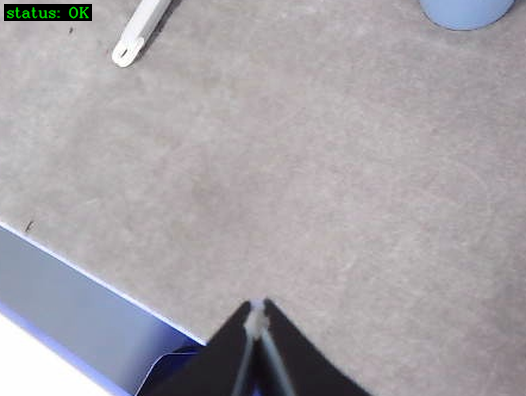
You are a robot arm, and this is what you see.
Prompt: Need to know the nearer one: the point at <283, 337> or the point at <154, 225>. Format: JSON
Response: {"value": "point at <283, 337>"}

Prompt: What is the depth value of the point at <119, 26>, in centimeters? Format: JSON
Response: {"value_cm": 41.0}

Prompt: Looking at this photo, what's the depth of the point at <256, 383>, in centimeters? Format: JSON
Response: {"value_cm": 11.9}

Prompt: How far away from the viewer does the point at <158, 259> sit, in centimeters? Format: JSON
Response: {"value_cm": 34.0}

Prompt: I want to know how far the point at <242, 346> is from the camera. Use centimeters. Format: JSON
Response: {"value_cm": 10.4}

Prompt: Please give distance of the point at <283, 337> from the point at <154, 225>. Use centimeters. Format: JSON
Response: {"value_cm": 25.2}

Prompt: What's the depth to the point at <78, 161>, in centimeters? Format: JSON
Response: {"value_cm": 38.2}

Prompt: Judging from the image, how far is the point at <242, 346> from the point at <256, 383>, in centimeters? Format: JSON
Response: {"value_cm": 1.9}

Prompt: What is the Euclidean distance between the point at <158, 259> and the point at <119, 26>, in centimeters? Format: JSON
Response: {"value_cm": 18.8}

